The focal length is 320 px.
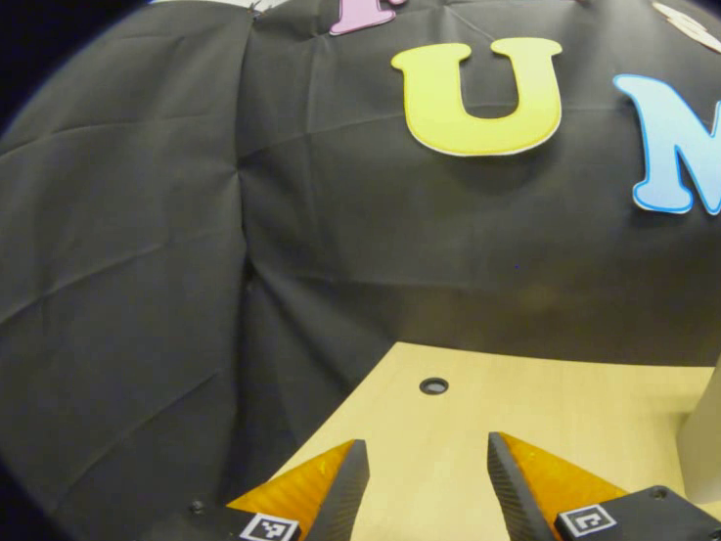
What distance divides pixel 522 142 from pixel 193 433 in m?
1.11

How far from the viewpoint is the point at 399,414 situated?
515 millimetres

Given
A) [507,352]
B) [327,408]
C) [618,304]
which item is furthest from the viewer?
[327,408]

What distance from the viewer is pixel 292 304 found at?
0.91m

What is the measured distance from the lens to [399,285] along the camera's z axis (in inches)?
27.90

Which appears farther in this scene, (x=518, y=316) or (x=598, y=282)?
(x=518, y=316)

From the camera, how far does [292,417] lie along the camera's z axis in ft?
3.20

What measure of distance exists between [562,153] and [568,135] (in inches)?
1.85

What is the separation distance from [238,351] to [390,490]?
65.0 cm

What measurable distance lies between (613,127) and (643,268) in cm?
32.6

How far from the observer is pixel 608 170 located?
0.42 meters

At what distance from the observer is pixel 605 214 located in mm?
447

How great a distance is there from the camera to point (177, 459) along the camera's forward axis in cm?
59.6

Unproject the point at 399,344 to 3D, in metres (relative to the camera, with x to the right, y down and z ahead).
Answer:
(0.096, 0.212, 0.762)

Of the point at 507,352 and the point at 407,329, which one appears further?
the point at 407,329

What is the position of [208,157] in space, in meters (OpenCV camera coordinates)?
(-0.432, -0.361, 0.748)

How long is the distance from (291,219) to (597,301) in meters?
0.77

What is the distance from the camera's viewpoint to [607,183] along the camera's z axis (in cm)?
43.2

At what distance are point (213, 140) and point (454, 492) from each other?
41.02 inches

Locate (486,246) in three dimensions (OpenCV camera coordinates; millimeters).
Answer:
(247, -60, 584)

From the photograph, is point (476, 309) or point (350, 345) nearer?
point (476, 309)

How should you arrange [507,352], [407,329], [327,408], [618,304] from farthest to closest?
[327,408]
[407,329]
[507,352]
[618,304]

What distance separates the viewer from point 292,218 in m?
0.83
